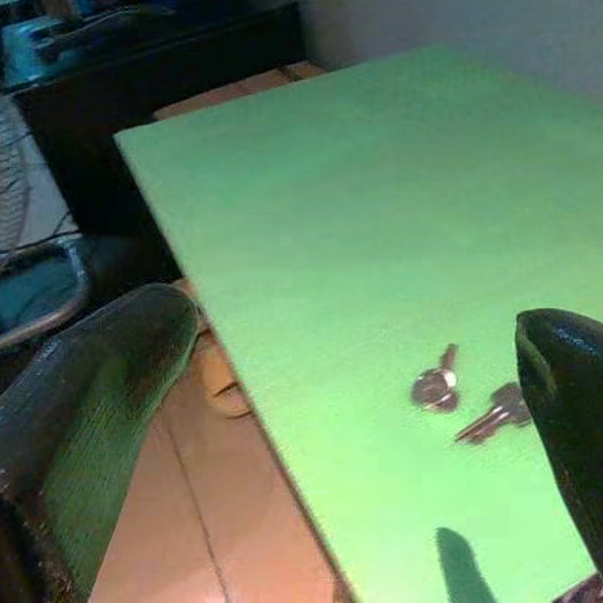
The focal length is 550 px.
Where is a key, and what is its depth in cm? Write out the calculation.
Position in the image: (435, 393)
Opposite edges: (417, 377), (457, 377)
Size in the image = 457 - 417 = 40 px
Physical size ≈ 2.4 cm
Distance from the camera = focal length · physical size / size in the image = 550 · 2.4 / 40 = 33.0 cm
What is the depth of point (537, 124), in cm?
57.2
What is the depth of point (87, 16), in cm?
109.1
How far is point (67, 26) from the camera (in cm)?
102.9
